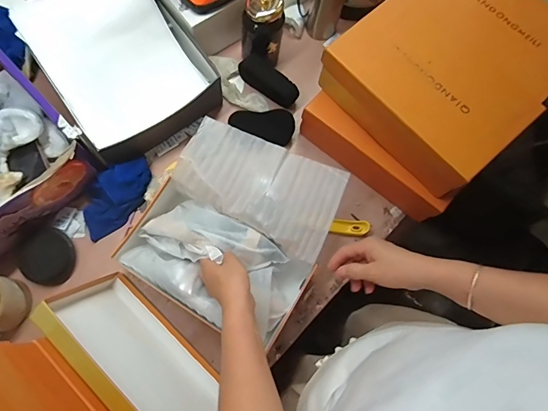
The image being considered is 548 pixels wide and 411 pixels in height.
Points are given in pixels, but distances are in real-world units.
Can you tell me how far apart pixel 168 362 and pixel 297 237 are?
0.29 m

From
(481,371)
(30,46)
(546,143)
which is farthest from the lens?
(546,143)

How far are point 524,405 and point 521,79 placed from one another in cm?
51.6

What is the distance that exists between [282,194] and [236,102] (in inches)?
9.80

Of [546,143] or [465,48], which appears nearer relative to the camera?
[465,48]

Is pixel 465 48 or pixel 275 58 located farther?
pixel 275 58

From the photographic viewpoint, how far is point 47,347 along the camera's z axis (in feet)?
1.55

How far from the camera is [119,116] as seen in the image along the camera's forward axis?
68.3 centimetres

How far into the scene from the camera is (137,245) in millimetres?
622

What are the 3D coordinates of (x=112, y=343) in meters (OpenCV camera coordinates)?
(-0.255, 0.218, 0.584)

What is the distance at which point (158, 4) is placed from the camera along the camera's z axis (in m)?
0.71

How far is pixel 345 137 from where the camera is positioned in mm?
671

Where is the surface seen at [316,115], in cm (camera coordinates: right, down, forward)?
(7.2, -15.8, 68.2)

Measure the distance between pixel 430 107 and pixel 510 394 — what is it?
42.4cm

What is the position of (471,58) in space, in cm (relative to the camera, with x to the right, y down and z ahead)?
(29.5, -22.2, 60.4)

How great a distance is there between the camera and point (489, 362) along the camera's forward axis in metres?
0.29

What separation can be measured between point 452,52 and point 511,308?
0.38 m

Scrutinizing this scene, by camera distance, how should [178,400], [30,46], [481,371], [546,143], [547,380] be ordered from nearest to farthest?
[547,380]
[481,371]
[178,400]
[30,46]
[546,143]

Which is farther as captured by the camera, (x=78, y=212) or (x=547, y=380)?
(x=78, y=212)

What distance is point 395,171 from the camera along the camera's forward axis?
0.66 metres

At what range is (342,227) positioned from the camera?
0.72 metres

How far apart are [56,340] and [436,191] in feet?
1.99

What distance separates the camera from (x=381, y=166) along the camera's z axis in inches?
26.26
